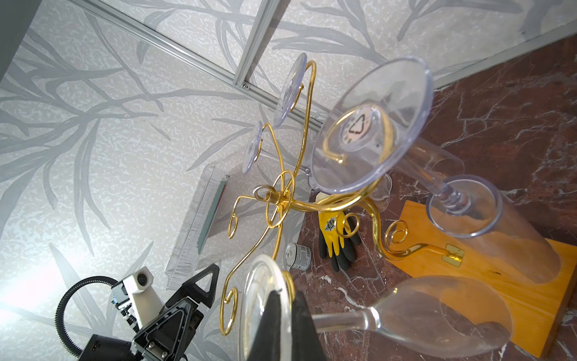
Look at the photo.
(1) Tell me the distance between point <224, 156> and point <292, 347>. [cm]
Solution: 73.2
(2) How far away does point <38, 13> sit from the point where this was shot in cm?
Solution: 54.8
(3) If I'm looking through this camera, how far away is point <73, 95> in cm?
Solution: 57.8
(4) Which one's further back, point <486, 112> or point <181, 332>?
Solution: point <486, 112>
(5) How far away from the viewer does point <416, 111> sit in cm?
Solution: 7.7
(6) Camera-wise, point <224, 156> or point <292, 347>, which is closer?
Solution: point <292, 347>
